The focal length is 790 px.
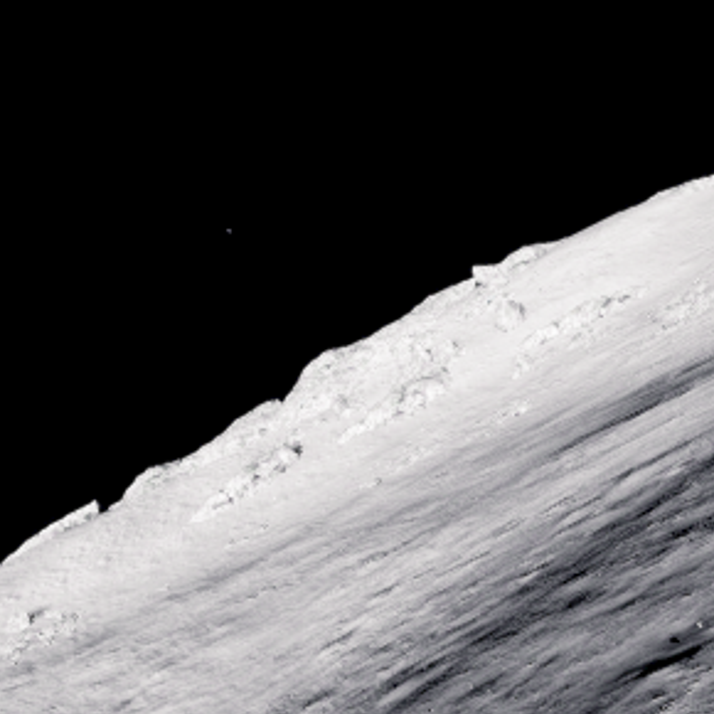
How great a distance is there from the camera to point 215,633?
39015 millimetres

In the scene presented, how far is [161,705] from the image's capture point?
32604 millimetres

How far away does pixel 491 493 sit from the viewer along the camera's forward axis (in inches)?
1366

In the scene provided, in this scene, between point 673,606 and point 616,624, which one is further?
point 616,624

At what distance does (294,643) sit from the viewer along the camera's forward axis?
2991cm

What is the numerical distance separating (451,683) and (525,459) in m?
28.6

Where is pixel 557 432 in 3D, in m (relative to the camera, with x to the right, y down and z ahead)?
(10.66, 4.42, 45.17)

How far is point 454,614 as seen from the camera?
18.7m

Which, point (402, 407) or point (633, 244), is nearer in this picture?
point (402, 407)

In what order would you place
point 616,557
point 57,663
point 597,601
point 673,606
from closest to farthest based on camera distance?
point 673,606
point 597,601
point 616,557
point 57,663

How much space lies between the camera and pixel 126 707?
34512mm

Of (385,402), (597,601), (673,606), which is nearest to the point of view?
(673,606)

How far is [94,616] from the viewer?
59.7m

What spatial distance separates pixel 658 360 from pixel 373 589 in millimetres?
29625

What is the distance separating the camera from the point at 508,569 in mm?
19383

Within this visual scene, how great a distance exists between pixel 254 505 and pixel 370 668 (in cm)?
5255

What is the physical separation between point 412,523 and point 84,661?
80.2ft

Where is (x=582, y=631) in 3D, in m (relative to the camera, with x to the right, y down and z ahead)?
(2.89, 3.67, 10.65)

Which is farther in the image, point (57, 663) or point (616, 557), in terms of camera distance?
point (57, 663)

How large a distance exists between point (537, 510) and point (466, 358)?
52250mm

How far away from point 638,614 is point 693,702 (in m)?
3.49

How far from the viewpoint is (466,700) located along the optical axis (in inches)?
430

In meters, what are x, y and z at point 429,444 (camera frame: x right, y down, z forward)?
(5.42, 7.34, 64.07)
